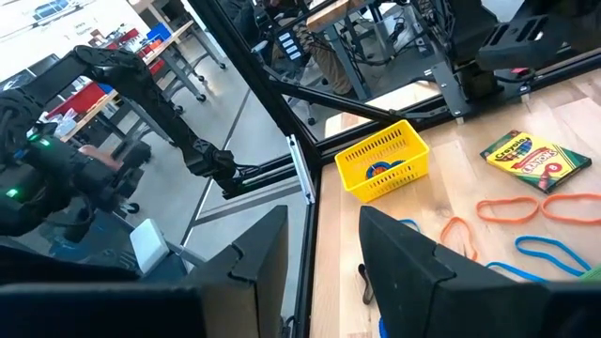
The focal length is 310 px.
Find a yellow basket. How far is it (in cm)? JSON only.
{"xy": [395, 145], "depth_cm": 59.4}
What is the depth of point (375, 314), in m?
0.410
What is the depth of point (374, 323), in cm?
40.3
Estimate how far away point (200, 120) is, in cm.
430.4
